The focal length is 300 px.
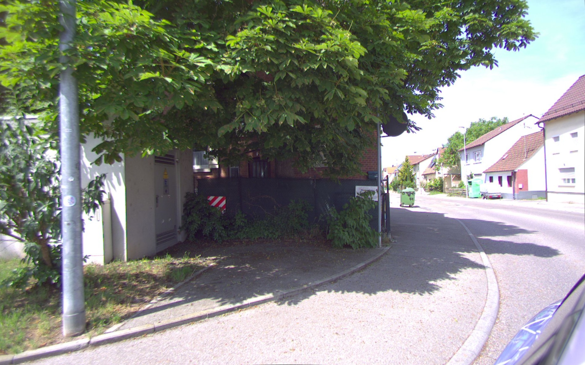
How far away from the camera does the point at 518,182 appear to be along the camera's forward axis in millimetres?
28916

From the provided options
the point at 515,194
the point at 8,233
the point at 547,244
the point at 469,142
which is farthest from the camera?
the point at 469,142

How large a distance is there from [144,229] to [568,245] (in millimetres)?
10022

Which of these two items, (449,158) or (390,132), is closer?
(390,132)

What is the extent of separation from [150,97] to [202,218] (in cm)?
480

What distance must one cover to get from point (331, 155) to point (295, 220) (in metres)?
1.93

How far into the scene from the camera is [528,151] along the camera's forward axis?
29974 millimetres

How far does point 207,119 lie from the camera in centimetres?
488

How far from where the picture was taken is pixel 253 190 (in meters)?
8.09

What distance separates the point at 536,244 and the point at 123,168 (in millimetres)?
9903

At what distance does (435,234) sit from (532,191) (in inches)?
1046

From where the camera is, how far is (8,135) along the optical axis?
336 centimetres

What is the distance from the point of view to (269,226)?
793cm

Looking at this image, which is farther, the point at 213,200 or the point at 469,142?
the point at 469,142

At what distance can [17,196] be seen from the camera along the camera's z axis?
9.83 ft

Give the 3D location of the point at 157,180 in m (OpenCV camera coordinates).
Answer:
(-2.76, 0.03, 6.38)

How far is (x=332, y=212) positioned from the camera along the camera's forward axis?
6.81 m

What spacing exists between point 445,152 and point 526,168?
19.4 metres

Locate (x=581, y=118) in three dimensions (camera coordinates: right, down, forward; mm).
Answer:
(20264, -4033, 20913)

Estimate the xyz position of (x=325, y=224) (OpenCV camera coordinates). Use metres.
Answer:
(0.97, 1.14, 7.88)

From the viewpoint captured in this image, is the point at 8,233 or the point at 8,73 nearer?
the point at 8,73

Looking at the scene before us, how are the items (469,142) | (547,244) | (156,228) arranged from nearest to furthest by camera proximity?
(156,228)
(547,244)
(469,142)

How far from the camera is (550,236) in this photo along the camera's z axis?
9049 mm
